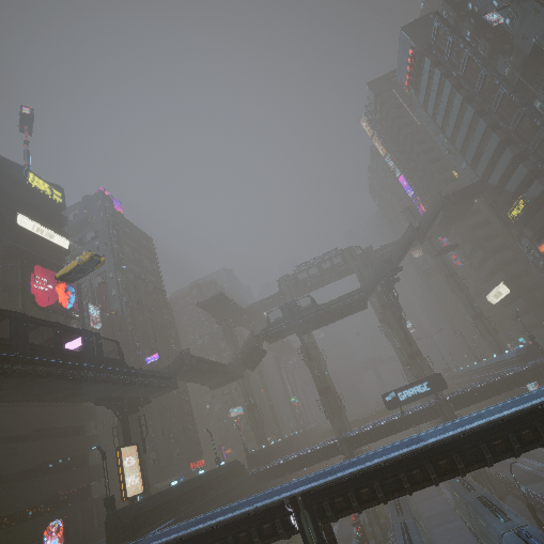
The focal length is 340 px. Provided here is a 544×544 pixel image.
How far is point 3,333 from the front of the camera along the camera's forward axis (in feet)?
110

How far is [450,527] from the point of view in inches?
1603

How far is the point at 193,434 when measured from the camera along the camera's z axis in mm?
55313

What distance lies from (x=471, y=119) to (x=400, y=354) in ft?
135

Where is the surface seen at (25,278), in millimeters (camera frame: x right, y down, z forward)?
(-25653, 692, 35489)

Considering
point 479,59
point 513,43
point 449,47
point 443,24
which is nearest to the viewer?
point 513,43

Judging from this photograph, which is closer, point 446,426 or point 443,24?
point 446,426

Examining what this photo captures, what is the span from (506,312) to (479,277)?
892cm

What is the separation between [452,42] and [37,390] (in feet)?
213

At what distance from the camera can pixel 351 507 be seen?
16.9 meters

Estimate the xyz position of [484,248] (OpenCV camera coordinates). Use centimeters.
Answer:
(4181, -457, 6732)

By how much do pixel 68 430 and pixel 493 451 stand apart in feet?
126

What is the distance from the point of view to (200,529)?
17.1m

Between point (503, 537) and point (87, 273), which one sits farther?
point (87, 273)

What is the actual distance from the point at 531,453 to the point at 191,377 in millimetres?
52360

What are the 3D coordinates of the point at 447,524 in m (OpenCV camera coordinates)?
(21.46, 30.91, 41.94)

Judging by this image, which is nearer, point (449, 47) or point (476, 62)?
point (476, 62)

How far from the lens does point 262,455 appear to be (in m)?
53.2

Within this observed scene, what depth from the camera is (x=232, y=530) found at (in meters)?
17.6

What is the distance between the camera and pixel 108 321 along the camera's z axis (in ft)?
166

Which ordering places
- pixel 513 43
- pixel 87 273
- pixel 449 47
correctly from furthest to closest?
pixel 449 47
pixel 513 43
pixel 87 273

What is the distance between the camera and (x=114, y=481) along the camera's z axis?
4205cm

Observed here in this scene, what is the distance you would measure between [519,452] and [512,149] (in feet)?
145
